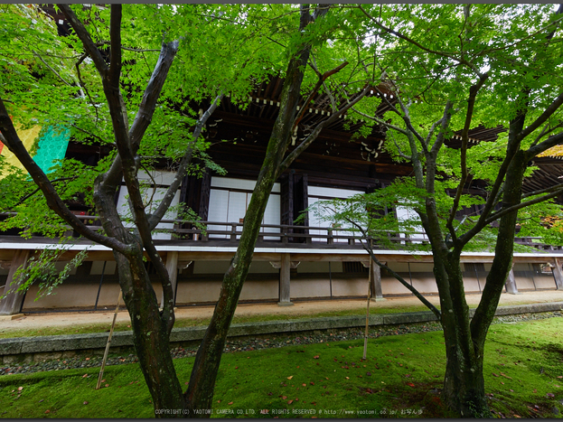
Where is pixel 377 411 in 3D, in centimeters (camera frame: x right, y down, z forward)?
(124, 260, 320)

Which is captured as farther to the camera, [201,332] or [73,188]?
[201,332]

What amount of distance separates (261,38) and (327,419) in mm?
5036

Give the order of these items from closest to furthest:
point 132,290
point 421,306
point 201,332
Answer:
point 132,290 < point 201,332 < point 421,306

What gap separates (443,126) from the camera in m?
3.52

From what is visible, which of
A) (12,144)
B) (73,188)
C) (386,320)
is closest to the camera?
(12,144)

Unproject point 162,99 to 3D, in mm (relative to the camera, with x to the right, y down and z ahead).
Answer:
(-2253, -2105, 4801)

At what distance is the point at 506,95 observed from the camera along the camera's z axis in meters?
2.47

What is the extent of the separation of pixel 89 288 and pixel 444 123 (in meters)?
9.74

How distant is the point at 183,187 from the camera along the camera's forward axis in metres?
8.82

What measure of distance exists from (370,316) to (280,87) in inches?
266

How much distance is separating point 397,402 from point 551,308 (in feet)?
31.4

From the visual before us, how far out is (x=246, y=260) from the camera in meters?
2.55

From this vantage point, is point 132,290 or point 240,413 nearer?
point 132,290

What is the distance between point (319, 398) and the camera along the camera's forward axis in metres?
3.50

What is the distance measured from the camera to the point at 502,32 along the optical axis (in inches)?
102

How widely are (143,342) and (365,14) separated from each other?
365 centimetres

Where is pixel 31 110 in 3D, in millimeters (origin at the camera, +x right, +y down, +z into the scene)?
(-3774, -1514, 3884)

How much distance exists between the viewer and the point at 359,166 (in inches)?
432

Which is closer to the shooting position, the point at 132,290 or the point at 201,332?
the point at 132,290

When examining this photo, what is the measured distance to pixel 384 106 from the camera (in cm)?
760

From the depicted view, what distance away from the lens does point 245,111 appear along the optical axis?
8.13 meters

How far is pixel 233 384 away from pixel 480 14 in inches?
229
